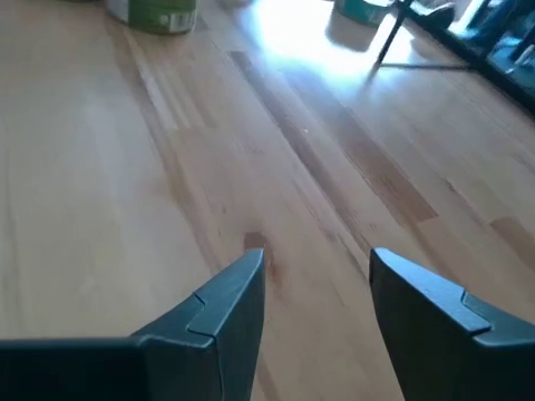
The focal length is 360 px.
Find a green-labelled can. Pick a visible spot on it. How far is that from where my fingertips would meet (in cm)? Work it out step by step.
Where the fingertips would meet: pixel (324, 263), depth ≈ 10.9 cm
Green-labelled can: pixel (164, 17), depth ≈ 31.9 cm
Forward = object depth - fingertip depth = 31.9 - 10.9 = 21.0 cm
Right of the fingertips ≈ -12.2 cm
Down from the fingertips ≈ -18.3 cm
Straight-line distance = √(forward² + right² + down²) = √(21.0² + (-12.2)² + (-18.3)²) = 30.4 cm
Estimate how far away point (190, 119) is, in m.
0.261
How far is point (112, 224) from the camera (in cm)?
18.5
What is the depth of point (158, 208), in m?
0.200
